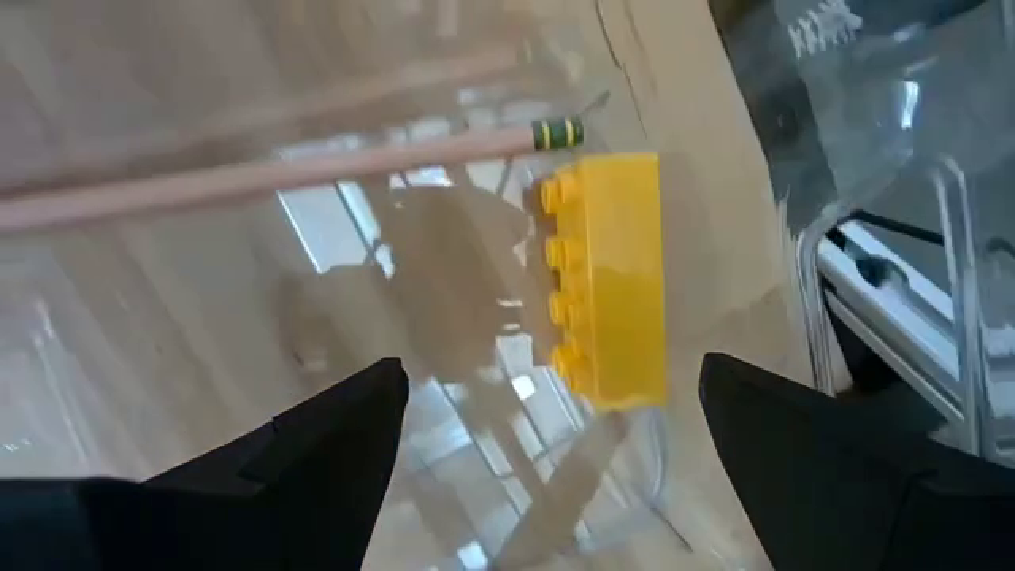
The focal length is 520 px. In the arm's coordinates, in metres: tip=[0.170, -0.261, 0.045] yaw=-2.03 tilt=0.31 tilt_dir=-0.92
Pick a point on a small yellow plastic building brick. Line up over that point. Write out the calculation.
Small yellow plastic building brick: at (611, 278)
Going straight down, the gripper lands at: (519, 337)
Gap right in the image ≈ 0.020 m
Gap up in the image ≈ 0.020 m
Image right, in the arm's axes = (cos(yaw), sin(yaw)) = (cos(-2.03), sin(-2.03)) = (-0.443, -0.896)
Image up, in the arm's axes = (-sin(yaw), cos(yaw)) = (0.896, -0.443)
Move = gap right × image right + gap up × image up = 0.020 × (-0.443, -0.896) + 0.020 × (0.896, -0.443) = (0.009, -0.027) m
Goal = tip + move = (0.170, -0.261) + (0.009, -0.027) = (0.179, -0.288) m
Distance to move = √(0.009² + (-0.027)²) = 0.028 m
Already lined up (within 0.02 m)? 0.028 ≥ 0.02, so no
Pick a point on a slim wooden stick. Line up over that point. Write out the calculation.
Slim wooden stick: at (262, 175)
Going straight down, the gripper lands at: (519, 337)
Gap right in the image ≈ -0.074 m
Gap up in the image ≈ 0.049 m
Image right, in the arm's axes = (cos(yaw), sin(yaw)) = (cos(-2.03), sin(-2.03)) = (-0.443, -0.896)
Image up, in the arm's axes = (-sin(yaw), cos(yaw)) = (0.896, -0.443)
Move = gap right × image right + gap up × image up = -0.074 × (-0.443, -0.896) + 0.049 × (0.896, -0.443) = (0.077, 0.045) m
Goal = tip + move = (0.170, -0.261) + (0.077, 0.045) = (0.247, -0.216) m
Distance to move = √(0.077² + 0.045²) = 0.089 m
Already lined up (within 0.02 m)? 0.089 ≥ 0.02, so no
